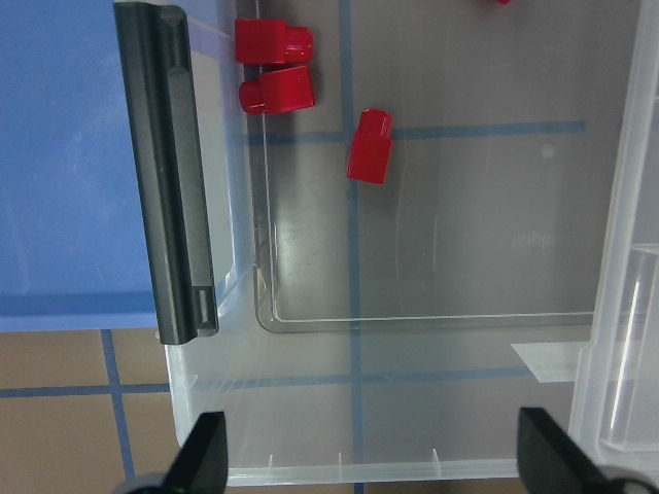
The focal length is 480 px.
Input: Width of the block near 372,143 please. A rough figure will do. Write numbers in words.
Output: three centimetres
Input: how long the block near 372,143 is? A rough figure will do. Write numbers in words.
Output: six centimetres
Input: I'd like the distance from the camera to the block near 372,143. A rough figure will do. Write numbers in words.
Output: thirty-seven centimetres
